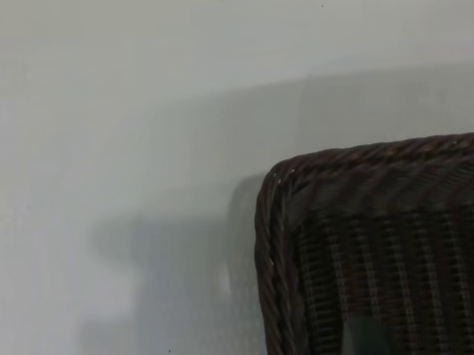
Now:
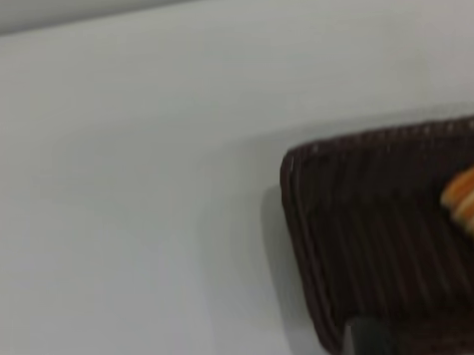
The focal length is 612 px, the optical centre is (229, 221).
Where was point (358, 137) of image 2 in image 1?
[388, 148]
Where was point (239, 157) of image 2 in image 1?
[204, 121]
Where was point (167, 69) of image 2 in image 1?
out of view
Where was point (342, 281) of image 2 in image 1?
[333, 327]
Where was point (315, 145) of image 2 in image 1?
[318, 158]
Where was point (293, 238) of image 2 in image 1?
[268, 303]
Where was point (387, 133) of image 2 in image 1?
[435, 146]
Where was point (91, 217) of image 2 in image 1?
out of view
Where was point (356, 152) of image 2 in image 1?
[381, 170]
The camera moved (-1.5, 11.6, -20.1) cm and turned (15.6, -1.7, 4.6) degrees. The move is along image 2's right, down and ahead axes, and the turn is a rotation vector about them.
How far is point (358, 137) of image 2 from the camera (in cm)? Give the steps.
Match in image 1: (388, 148)
Lens distortion: small
Corrected for the turn = (388, 148) rotated by (-15.6, 1.7, -4.6) degrees = (408, 302)
Disparity in y = 302 - 137 = 165 px
Pixels from centre = 302 - 221 = 81 px
Depth = (focal length * move down - pixels from centre * move ahead) / disparity = (612 * 11.6 - 81 * (-20.1)) / 165 = (7099.2 - (-1628.1)) / 165 = 8727.3 / 165 = 52.9 cm
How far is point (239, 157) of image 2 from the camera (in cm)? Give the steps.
Match in image 1: (204, 121)
Lens distortion: small
Corrected for the turn = (204, 121) rotated by (-15.6, 1.7, -4.6) degrees = (221, 290)
Disparity in y = 290 - 157 = 133 px
Pixels from centre = 290 - 221 = 69 px
Depth = (focal length * move down - pixels from centre * move ahead) / disparity = (612 * 11.6 - 69 * (-20.1)) / 133 = (7099.2 - (-1386.9)) / 133 = 8486.1 / 133 = 63.8 cm
